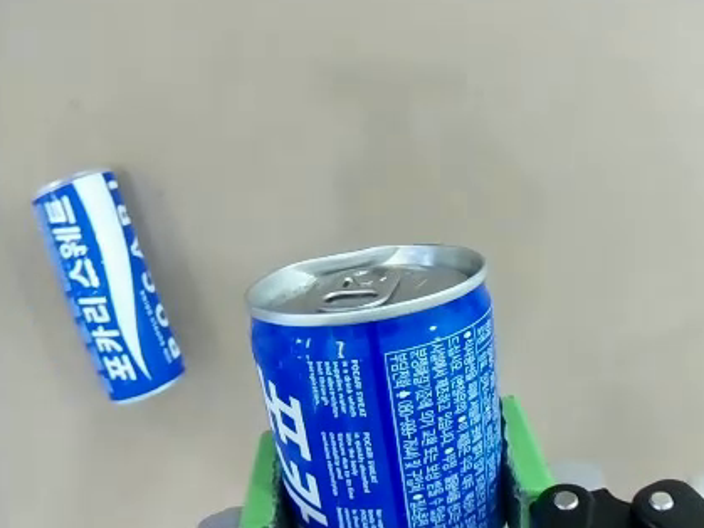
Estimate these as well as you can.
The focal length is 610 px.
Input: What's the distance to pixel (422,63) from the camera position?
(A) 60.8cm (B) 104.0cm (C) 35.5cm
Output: C
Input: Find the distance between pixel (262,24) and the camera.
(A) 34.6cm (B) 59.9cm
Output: A
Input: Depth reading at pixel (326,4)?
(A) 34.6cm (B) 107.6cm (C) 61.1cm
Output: A
